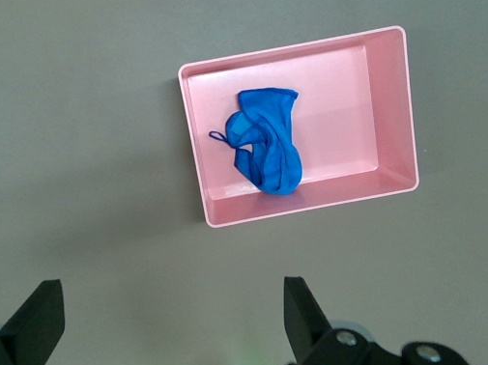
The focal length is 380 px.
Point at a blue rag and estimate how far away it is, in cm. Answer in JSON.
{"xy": [267, 141], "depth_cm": 60.4}
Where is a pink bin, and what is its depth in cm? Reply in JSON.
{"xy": [389, 109], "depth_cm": 58.0}
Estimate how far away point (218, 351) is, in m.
0.701
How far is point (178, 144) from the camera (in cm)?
63.4
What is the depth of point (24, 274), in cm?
66.8
